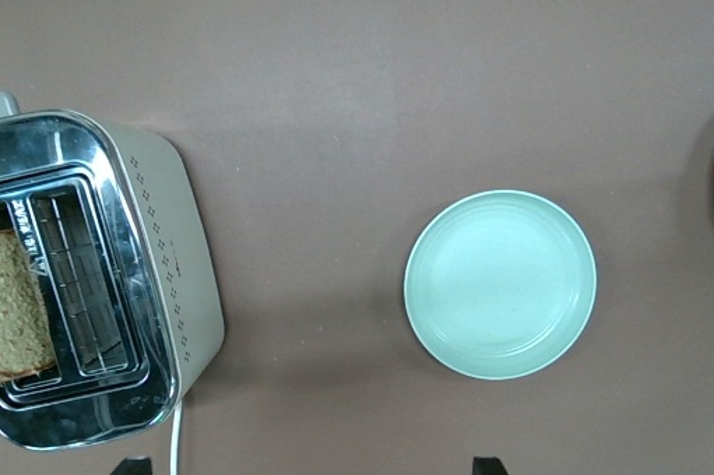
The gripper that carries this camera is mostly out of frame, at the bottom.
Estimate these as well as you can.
(1) Is the toaster at (x=164, y=274) located on the left relative to the gripper in this image? Reply YES or NO.
Solution: YES
(2) To center the gripper's aim on the toaster at (x=164, y=274), which vertical direction in the camera picture?
Solution: Up
(3) Would the gripper still be short of the toaster at (x=164, y=274) after advancing 50 centimetres in the direction it points? Reply YES or NO.
Solution: NO
